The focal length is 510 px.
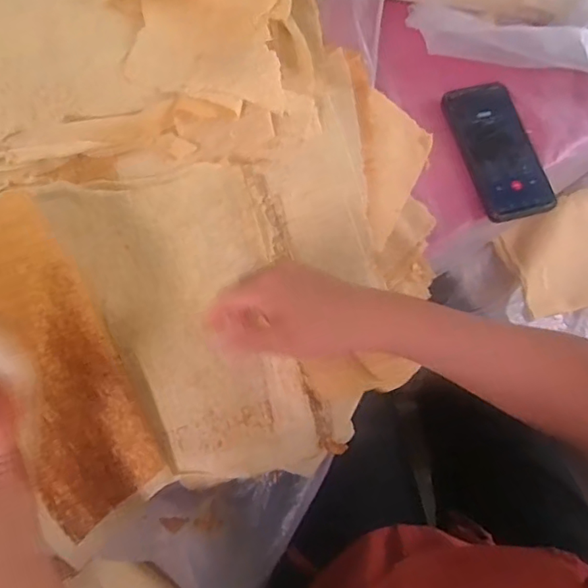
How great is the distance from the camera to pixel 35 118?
0.487 meters

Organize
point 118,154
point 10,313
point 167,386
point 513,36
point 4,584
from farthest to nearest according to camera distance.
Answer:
point 513,36 > point 118,154 > point 167,386 > point 10,313 > point 4,584

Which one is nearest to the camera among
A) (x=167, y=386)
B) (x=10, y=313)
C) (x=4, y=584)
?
(x=4, y=584)

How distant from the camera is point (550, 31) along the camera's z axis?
57.8 cm

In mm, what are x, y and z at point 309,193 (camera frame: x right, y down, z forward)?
(14, -103, 524)

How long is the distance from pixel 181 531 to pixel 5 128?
42.1 centimetres

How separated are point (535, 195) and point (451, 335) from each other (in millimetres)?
273

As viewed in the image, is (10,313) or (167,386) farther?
(167,386)

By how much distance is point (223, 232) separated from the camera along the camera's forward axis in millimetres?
487

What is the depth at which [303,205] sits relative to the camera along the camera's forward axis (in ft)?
1.703

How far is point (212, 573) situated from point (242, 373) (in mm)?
197

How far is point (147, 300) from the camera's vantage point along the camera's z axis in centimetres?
45.9

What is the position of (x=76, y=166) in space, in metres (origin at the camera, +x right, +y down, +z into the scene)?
(-0.218, -0.127, 0.496)

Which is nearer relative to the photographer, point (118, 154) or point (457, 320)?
point (457, 320)

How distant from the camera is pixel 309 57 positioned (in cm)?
58.1

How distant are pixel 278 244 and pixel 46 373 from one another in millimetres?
234

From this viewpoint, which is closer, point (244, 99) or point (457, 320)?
point (457, 320)

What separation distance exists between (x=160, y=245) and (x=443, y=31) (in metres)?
0.424

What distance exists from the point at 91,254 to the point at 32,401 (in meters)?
0.161

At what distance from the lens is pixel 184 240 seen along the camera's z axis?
19.05 inches

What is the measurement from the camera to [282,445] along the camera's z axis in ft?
1.445

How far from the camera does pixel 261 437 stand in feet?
1.437

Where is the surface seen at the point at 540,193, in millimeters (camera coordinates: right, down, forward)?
(260, -107, 558)
